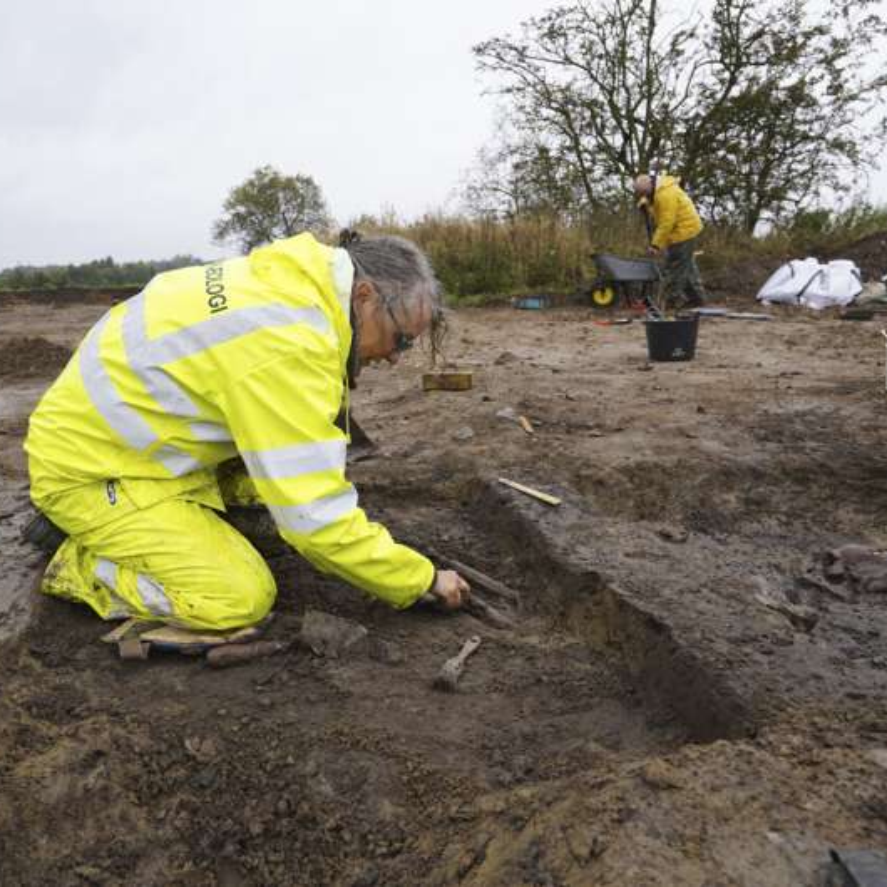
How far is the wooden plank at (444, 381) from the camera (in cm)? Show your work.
Endpoints: (421, 381), (473, 382)
Real span ≈ 39.2 cm
Span in pixels = √((473 − 421)² + (382 − 381)²) = 52 px
Focal length ≈ 800 px
Distance from the camera = focal length × real span ÷ span in pixels = 800 × 39.2 ÷ 52 = 603.1 cm
